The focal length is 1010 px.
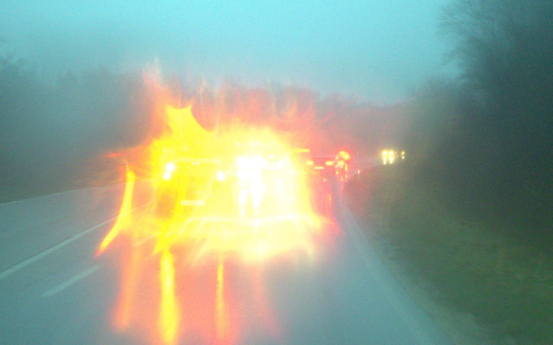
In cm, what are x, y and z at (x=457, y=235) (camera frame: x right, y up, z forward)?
(354, -122, 1982)

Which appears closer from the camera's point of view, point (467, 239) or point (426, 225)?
point (467, 239)

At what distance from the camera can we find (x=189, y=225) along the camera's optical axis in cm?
2094

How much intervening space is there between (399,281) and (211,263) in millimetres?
8260

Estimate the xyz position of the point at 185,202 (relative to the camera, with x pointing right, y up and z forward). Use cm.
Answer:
(-189, -61, 2096)

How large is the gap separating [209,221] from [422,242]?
15.6 feet

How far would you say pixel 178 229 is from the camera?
2094 centimetres

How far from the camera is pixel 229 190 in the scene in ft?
69.1

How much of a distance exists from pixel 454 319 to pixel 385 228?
1264 cm

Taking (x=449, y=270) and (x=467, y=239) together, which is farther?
(x=467, y=239)

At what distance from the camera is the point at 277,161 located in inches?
2857

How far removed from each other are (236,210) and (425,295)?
31.9ft

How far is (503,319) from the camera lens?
32.3 ft

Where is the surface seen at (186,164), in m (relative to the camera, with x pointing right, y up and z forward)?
(-1.88, 0.15, 21.12)

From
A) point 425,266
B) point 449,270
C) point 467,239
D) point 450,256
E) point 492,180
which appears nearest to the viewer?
point 449,270

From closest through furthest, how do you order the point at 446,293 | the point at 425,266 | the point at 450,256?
the point at 446,293 → the point at 425,266 → the point at 450,256

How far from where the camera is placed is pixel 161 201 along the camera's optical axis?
68.4 feet

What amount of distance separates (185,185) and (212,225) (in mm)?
1017

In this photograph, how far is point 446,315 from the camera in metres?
10.3

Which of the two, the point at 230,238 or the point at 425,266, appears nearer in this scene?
the point at 425,266

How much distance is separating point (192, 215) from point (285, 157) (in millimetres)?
51769

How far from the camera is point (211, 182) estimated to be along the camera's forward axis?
20983 millimetres

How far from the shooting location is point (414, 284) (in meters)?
12.7
